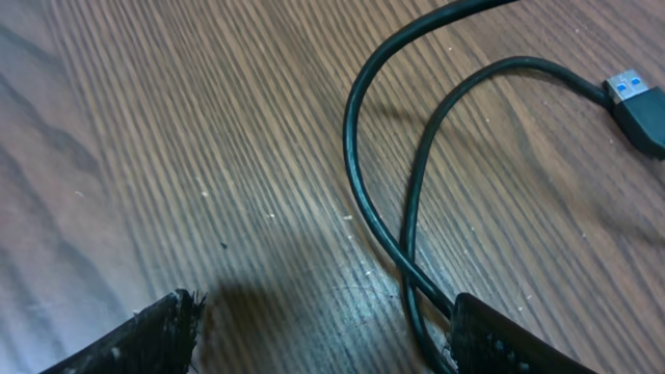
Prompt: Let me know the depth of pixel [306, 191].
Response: 122 mm.

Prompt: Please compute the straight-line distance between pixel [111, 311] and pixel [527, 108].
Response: 175 mm.

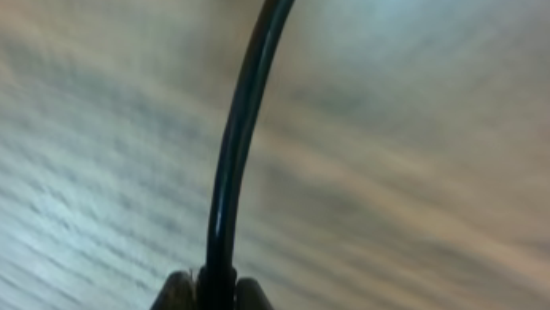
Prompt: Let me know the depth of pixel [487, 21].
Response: 148 mm.

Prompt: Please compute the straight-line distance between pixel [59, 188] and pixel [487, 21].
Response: 138 mm.

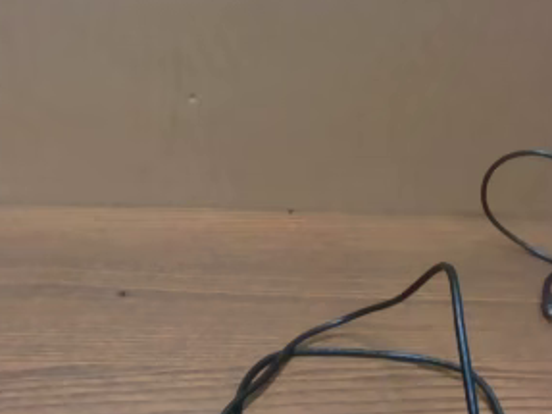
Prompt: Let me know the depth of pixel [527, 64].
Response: 611 mm.

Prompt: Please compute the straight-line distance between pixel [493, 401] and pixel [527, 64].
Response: 355 mm.

